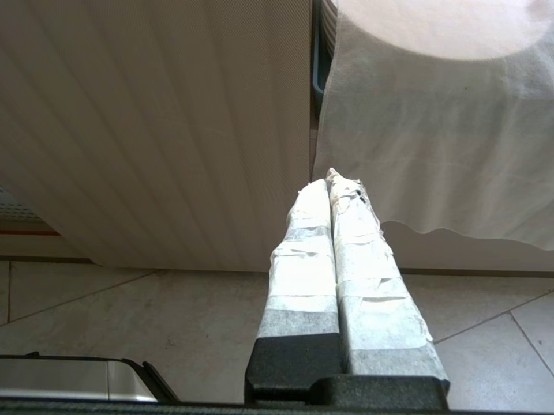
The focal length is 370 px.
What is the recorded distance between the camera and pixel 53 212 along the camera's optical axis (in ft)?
1.88

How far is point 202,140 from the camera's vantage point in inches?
15.61

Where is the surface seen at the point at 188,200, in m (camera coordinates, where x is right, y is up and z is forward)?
(-0.118, 0.010, 0.509)

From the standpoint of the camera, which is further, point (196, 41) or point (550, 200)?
point (550, 200)

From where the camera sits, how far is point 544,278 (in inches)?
28.03

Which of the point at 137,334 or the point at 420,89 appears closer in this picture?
the point at 420,89

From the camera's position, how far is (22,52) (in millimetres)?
319

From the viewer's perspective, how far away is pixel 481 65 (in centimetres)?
33.1

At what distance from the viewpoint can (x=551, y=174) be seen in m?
0.42

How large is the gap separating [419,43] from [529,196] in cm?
26.8

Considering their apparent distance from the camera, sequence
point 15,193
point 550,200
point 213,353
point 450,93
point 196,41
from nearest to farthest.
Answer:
1. point 196,41
2. point 450,93
3. point 550,200
4. point 15,193
5. point 213,353

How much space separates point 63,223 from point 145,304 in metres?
0.24

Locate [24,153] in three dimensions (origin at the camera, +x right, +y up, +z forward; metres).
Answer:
(-0.290, 0.063, 0.445)

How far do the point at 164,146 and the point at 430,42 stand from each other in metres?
0.28

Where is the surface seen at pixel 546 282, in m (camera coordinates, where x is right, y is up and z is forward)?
(0.537, -0.149, 0.707)

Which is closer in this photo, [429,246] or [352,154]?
[352,154]

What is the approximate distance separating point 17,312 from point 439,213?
810 mm

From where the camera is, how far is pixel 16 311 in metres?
0.77

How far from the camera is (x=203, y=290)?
760 mm

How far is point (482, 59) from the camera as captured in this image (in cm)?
33.0

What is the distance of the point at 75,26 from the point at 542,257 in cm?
73.0

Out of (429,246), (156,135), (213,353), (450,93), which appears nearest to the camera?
(450,93)

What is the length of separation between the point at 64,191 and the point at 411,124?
17.65 inches
